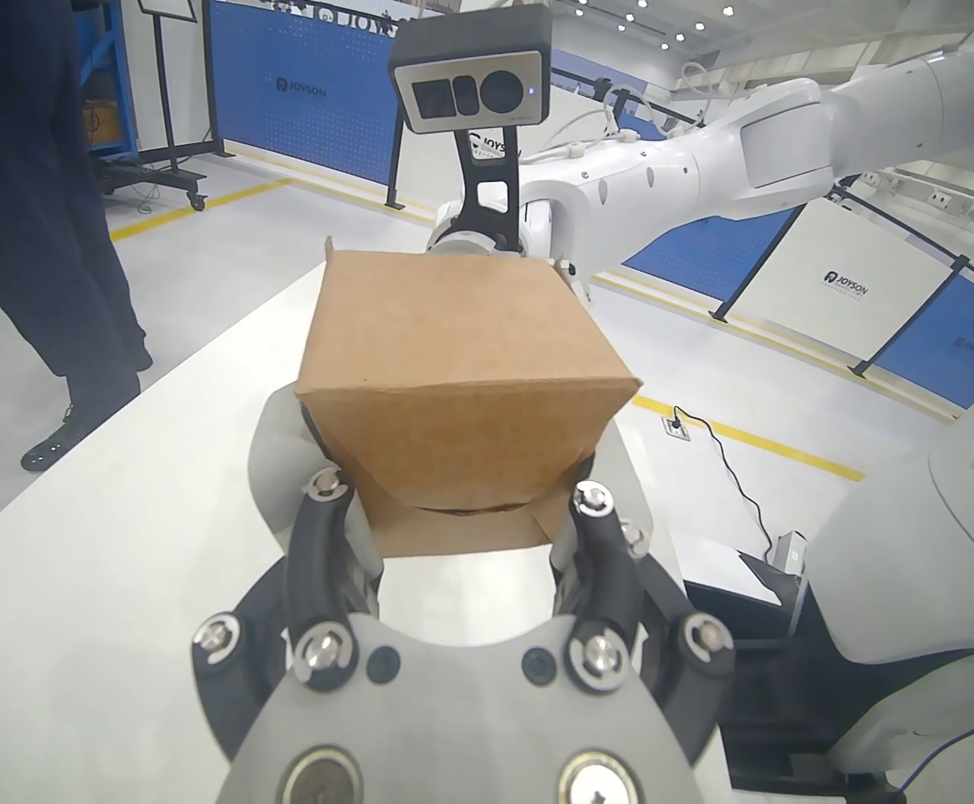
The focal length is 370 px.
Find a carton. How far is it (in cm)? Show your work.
Position in the image: (449, 336)
Endpoints: (297, 394), (608, 420)
Size in the image = √((608 − 297)² + (420 − 394)²) = 312 px
Physical size ≈ 7.4 cm
Depth = focal length × physical size ÷ size in the image = 370 × 7.4 ÷ 312 = 8.8 cm
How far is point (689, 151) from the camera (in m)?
0.30
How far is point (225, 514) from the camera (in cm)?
29.5
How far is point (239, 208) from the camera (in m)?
2.23
